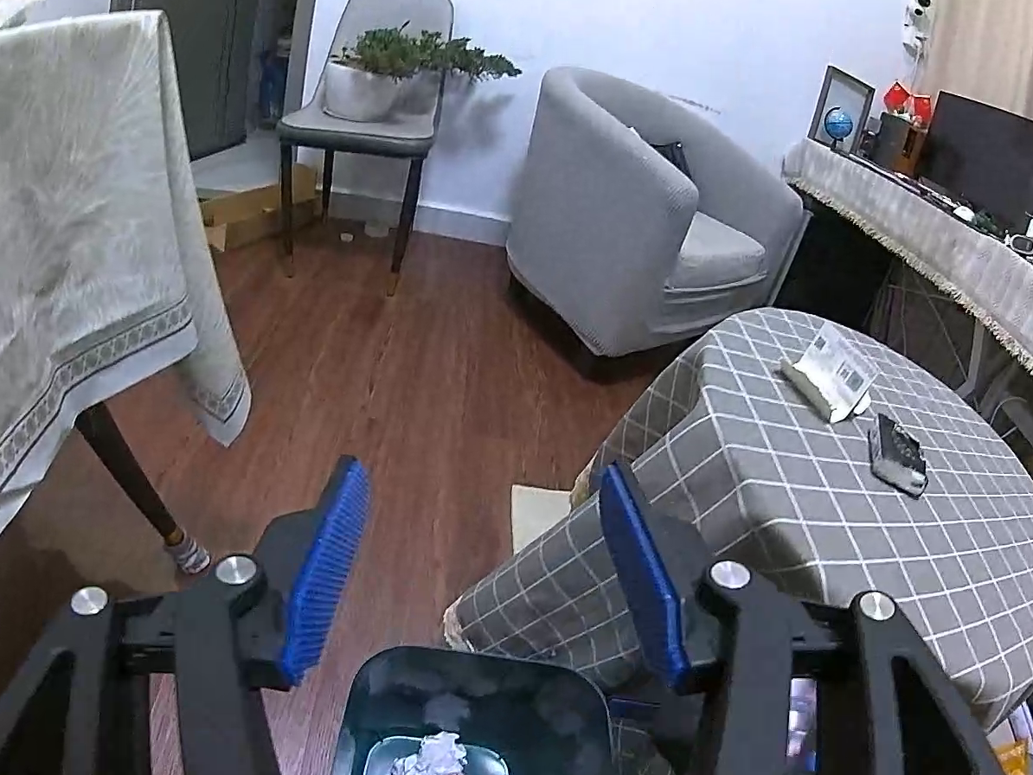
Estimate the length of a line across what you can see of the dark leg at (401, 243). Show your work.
Actual size ≈ 37.7 cm
Edges: (391, 295), (419, 157)
Size in pixels = √((419 − 391)² + (295 − 157)²) = 141 px
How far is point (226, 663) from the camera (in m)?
0.06
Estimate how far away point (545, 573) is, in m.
0.44
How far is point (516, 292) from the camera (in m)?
1.57
